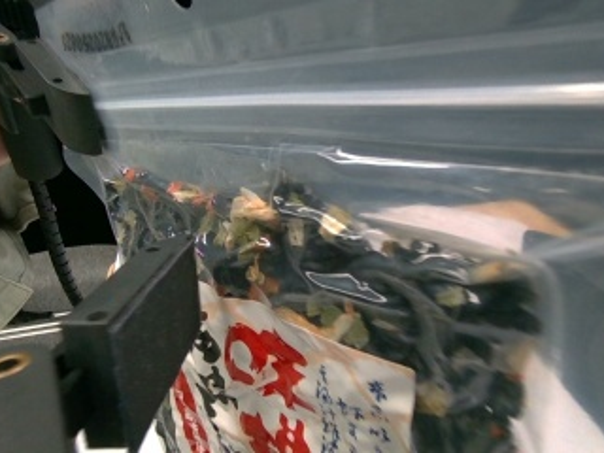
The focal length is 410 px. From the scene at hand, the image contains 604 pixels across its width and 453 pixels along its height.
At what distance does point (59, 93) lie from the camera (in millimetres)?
129

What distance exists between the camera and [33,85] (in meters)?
0.14

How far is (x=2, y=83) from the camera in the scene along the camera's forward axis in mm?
148

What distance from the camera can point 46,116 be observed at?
0.458 feet
